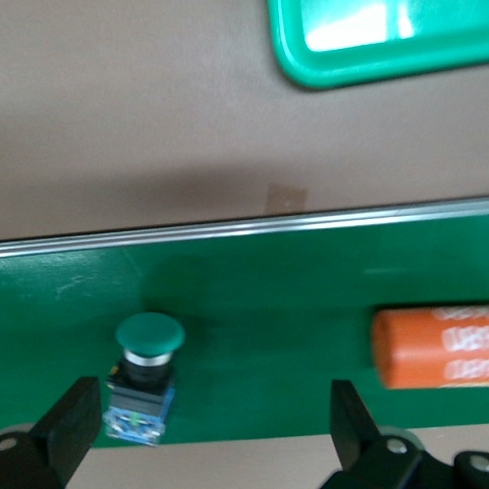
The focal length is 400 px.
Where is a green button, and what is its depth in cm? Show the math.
Pixel: (148, 333)
Edges: (116, 334), (183, 334)
Size in the image = 183 - 116 = 67 px
Physical size ≈ 4.0 cm
Distance = focal length × physical size / size in the image = 400 × 4.0 / 67 = 23.9 cm
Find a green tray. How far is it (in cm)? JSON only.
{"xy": [331, 43], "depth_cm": 25.3}
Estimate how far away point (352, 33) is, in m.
0.252
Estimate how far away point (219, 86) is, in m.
0.265
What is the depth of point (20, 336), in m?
0.249
